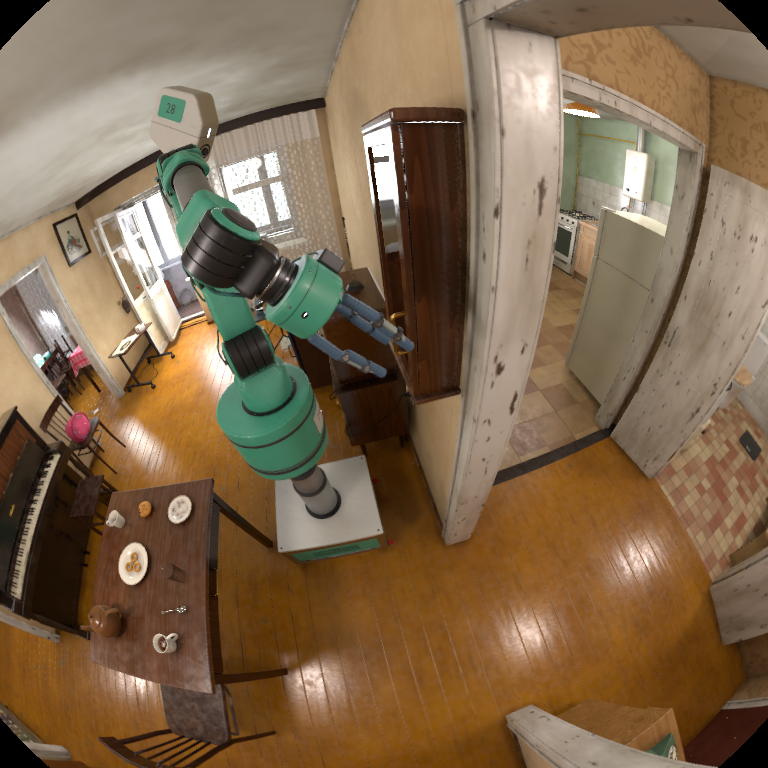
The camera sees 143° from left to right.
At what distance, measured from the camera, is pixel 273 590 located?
1.42 metres

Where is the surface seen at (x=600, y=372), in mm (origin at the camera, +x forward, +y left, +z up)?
(1997, -1703, 90)

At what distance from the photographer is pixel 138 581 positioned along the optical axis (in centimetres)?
76.2

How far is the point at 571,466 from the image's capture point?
5.822 feet

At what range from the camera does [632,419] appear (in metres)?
1.62

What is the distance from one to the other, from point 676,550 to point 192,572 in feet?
8.75

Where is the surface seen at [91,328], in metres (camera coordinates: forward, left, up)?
(2.435, 3.493, 0.663)

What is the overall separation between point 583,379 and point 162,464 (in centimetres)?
370.9

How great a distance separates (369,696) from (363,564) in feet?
2.56

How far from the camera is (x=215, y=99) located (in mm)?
1299

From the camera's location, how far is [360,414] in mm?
1708

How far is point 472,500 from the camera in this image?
114.0 centimetres

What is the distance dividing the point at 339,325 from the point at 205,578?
1196 mm

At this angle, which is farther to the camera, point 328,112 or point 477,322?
point 328,112

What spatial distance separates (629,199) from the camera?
2.63m

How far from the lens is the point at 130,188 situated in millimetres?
2281

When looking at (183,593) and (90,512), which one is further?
(90,512)

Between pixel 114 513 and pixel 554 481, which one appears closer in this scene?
pixel 114 513

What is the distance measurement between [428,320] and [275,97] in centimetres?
286.3

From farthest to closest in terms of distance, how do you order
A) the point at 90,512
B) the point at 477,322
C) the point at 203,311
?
the point at 203,311 → the point at 90,512 → the point at 477,322

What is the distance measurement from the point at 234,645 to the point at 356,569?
0.90 m

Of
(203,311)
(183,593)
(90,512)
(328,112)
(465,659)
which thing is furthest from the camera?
(203,311)

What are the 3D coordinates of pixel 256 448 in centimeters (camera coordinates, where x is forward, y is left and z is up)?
(86.4, 38.8, -19.6)
